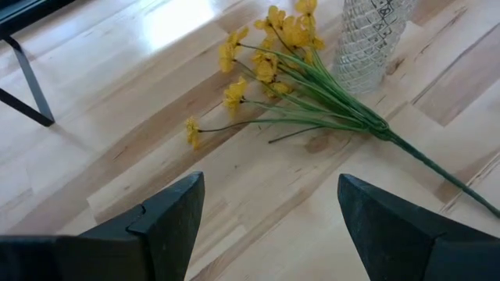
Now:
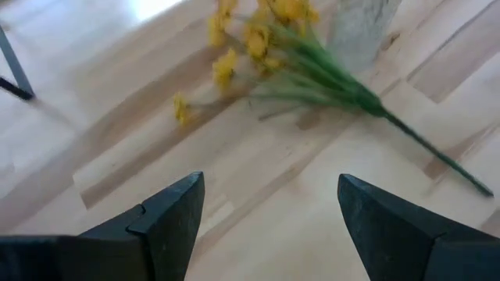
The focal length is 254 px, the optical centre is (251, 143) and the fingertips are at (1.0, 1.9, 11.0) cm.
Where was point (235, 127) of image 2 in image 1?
[246, 151]
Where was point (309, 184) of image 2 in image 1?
[318, 207]
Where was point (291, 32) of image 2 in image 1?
[298, 59]
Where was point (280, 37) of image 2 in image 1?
[288, 64]
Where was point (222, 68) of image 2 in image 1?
[232, 94]
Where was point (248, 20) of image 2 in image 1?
[257, 49]
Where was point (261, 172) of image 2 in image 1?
[271, 195]
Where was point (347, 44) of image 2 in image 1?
[352, 69]
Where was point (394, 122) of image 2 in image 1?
[402, 145]
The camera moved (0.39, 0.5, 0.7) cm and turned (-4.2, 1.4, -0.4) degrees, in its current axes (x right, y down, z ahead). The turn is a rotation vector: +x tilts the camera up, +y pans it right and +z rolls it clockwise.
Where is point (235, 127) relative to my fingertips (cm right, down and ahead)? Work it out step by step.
Same point in image 1: (246, 151)
Lens distortion: small
Corrected for the turn = (246, 151) rotated by (4.2, -1.4, 0.4) degrees = (240, 132)
Shift in x = 240 - 235 = 5 px, too small to triangulate
Depth ~ 25.7 cm
Right of the camera = (x - centre x) * depth / focal length = (235 - 251) * 25.7 / 254 = -1.6 cm
Down from the camera = (y - centre y) * depth / focal length = (127 - 143) * 25.7 / 254 = -1.6 cm
From the fingertips = (right, down, depth) - fingertips = (-1.6, -1.6, 25.7) - (1.0, 1.9, 11.0) = (-2.6, -3.5, 14.7) cm
Between the fingers? no
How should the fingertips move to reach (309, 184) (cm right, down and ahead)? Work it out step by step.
Same point in image 1: (318, 207)
Lens distortion: small
Corrected for the turn = (318, 207) rotated by (4.2, -1.4, 0.4) degrees = (310, 188)
Shift in y = 188 - 184 = 4 px, too small to triangulate
Depth ~ 22.7 cm
Right of the camera = (x - centre x) * depth / focal length = (309 - 251) * 22.7 / 254 = 5.2 cm
Down from the camera = (y - centre y) * depth / focal length = (184 - 143) * 22.7 / 254 = 3.7 cm
From the fingertips = (right, down, depth) - fingertips = (5.2, 3.7, 22.7) - (1.0, 1.9, 11.0) = (4.2, 1.8, 11.7) cm
Between the fingers? no
